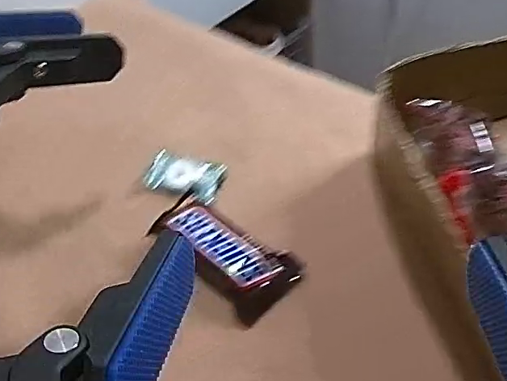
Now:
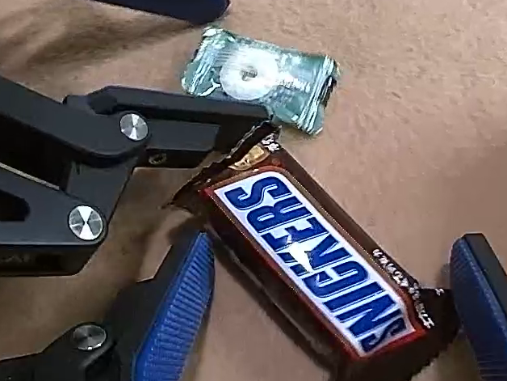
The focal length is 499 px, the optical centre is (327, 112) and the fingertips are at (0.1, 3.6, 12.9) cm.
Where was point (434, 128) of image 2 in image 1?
[279, 185]
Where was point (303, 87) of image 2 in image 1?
[209, 180]
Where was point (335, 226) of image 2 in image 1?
[224, 229]
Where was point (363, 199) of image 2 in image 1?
[241, 219]
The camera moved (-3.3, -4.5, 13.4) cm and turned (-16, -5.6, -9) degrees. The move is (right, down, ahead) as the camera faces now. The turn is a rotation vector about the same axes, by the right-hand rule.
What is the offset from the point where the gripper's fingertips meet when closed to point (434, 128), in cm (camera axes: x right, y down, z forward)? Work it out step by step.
In image 1: (279, 185)
Lens distortion: small
With the camera's turn undone = (279, 185) rotated by (16, 5.6, 9) degrees = (328, 41)
Disparity in x = 328 − 434 = -106 px
Pixels from centre = 328 − 327 = 1 px
Depth = (focal length × move right − pixels from centre × move ahead) ÷ disparity = (499 × (-3.3) − 1 × 13.4) ÷ (-106) = (-1646.7 − 13.4) ÷ (-106) = -1660.1 ÷ (-106) = 15.7 cm
Right of the camera = (x − centre x) × depth ÷ focal length = (434 − 327) × 15.7 ÷ 499 = 3.4 cm
Down from the camera = (y − centre y) × depth ÷ focal length = (128 − 112) × 15.7 ÷ 499 = 0.5 cm
From the fingertips = (right, down, depth) − fingertips = (3.4, 0.5, 15.7) − (0.1, 3.6, 12.9) = (3.3, -3.1, 2.8) cm
Between the fingers? no
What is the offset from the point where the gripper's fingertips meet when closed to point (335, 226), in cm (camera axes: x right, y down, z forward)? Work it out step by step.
In image 1: (224, 229)
Lens distortion: small
With the camera's turn undone = (224, 229) rotated by (16, 5.6, 9) degrees = (270, 74)
Disparity in y = 74 − 226 = -152 px
Pixels from centre = 74 − 112 = -38 px
Depth = (focal length × move down − pixels from centre × move ahead) ÷ disparity = (499 × (-4.5) − (-38) × 13.4) ÷ (-152) = (-2245.5 − (-509.2)) ÷ (-152) = -1736.3 ÷ (-152) = 11.4 cm
Right of the camera = (x − centre x) × depth ÷ focal length = (335 − 327) × 11.4 ÷ 499 = 0.2 cm
Down from the camera = (y − centre y) × depth ÷ focal length = (226 − 112) × 11.4 ÷ 499 = 2.6 cm
From the fingertips = (right, down, depth) − fingertips = (0.2, 2.6, 11.4) − (0.1, 3.6, 12.9) = (0.1, -1.0, -1.5) cm
Between the fingers? maybe
